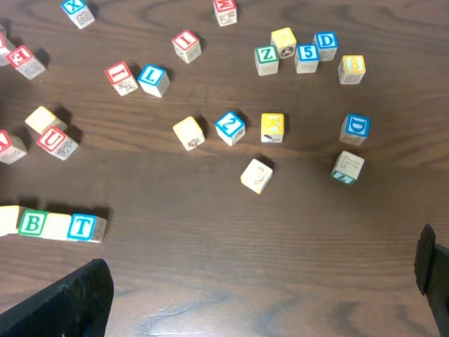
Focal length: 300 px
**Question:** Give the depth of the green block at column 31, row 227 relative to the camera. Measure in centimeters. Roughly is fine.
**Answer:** roughly 36cm

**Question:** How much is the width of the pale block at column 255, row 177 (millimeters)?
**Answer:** roughly 31mm

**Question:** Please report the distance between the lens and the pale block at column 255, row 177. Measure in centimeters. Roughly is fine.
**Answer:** roughly 39cm

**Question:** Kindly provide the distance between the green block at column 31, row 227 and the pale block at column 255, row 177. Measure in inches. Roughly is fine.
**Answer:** roughly 11in

